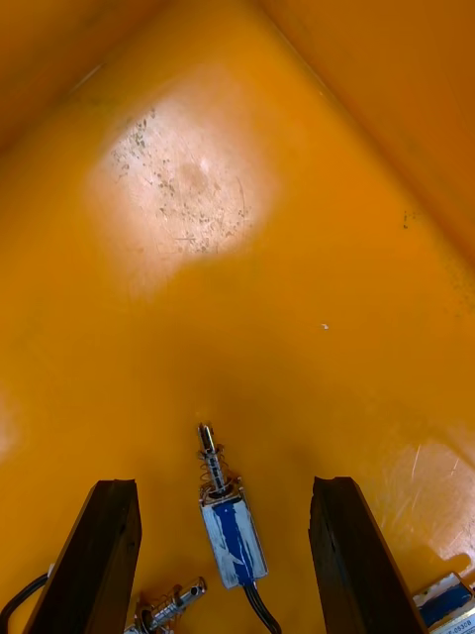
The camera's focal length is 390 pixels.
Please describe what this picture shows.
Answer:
The picture shows the interior of an orange bin viewed from above, with small metal devices fitted with rods and springs lying near two dark gripper fingers.
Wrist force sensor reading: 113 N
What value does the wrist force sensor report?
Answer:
The wrist force sensor reports 113 N.
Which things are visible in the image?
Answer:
Orange bin, small metal devices with springs, black wires, gripper fingers
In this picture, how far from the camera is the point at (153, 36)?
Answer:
13.0 centimetres
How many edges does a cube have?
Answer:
Twelve edges
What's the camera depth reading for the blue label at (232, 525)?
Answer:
12.5 centimetres
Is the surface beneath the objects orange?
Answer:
Yes, it is orange.
